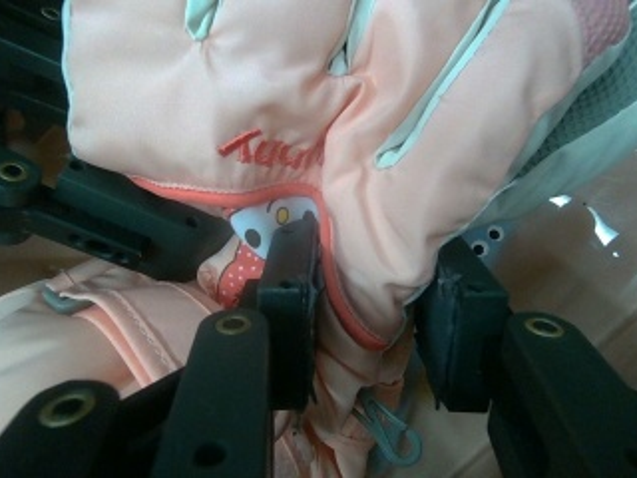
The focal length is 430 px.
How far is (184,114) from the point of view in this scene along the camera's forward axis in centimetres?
8.6

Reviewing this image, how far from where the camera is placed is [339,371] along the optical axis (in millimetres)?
90

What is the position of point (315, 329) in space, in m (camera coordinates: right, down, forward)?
(-0.001, 0.018, 0.085)

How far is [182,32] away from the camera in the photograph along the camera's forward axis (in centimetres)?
8.4

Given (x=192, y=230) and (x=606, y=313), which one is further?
(x=606, y=313)

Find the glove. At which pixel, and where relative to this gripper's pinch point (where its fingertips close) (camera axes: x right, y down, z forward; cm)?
[337,128], offset (-0.6, -2.7, -3.3)

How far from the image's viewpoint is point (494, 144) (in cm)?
7.0

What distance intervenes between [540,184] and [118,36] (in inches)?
3.47

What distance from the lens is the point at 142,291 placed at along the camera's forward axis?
0.099 m

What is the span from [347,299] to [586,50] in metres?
0.058

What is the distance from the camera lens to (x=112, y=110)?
8.6 cm

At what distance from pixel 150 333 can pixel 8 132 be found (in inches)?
2.84

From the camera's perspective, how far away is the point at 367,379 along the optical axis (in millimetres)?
93

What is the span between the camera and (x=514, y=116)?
6.9 cm

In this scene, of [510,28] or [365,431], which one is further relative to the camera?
[365,431]

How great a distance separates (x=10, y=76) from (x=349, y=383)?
11.5 cm

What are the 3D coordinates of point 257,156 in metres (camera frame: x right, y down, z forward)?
(-0.013, -0.017, 0.092)
